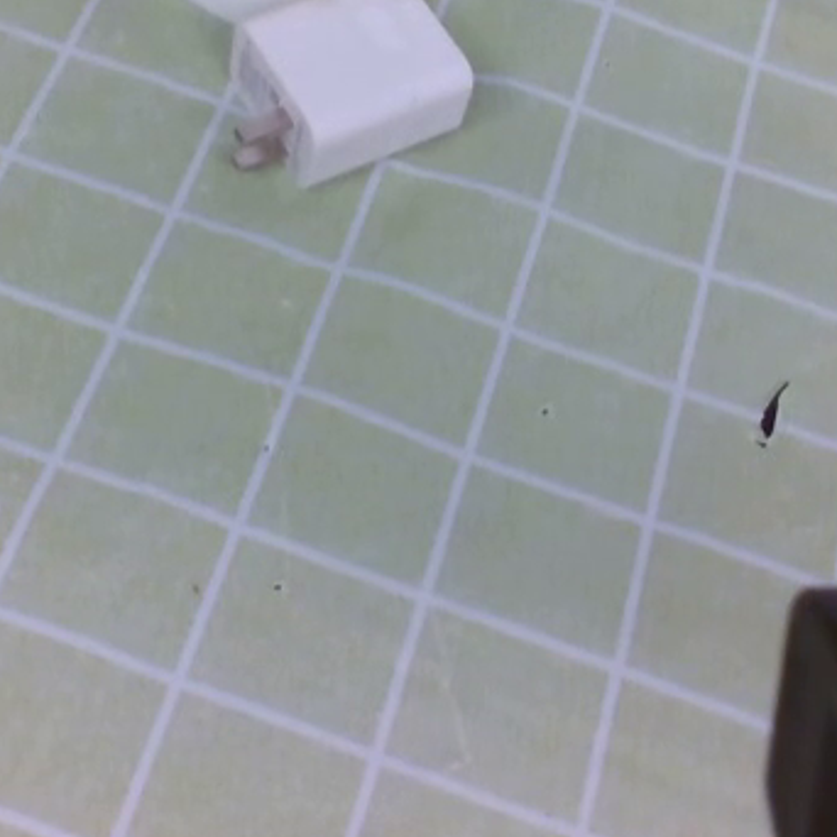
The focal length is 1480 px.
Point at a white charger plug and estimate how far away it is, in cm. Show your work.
Position in the image: (353, 79)
Edges: (239, 118), (450, 38)
Size in pixels = √((450 - 239)² + (118 - 38)²) = 226 px
Real size ≈ 6.3 cm
Distance from the camera = focal length × real size / size in pixels = 1480 × 6.3 / 226 = 41.3 cm
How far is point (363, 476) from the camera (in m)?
0.371
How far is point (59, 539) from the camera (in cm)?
35.3
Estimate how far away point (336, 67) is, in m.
0.400
